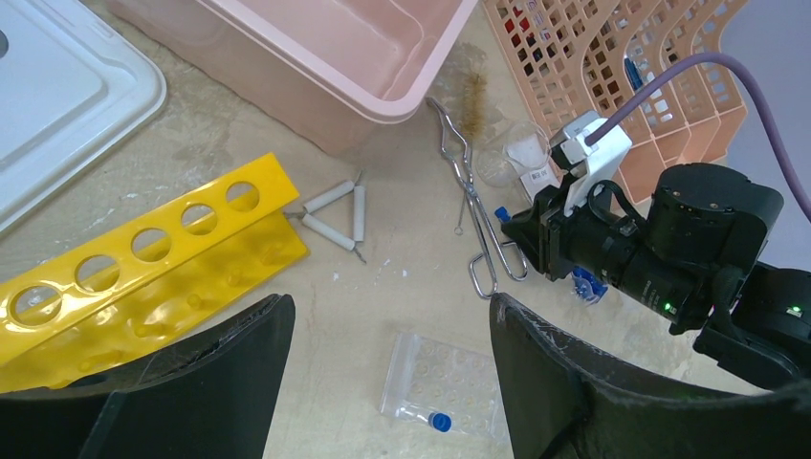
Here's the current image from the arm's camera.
I want a half-size crop that excludes the white lid at (82, 88). Which half do I discard, left or right?
=> left
Moving the white lid at (82, 88) away from the photo's centre by pulling: which side is the puller on, left or right?
=> left
If the camera rolled a half turn around its lens axis, which side of the image would the pink tub at (252, 37) be on, right or left?
=> right
Nudging the pink tub at (252, 37) so it sits nearer the image's vertical centre line means moving it which way, left or right?
=> right
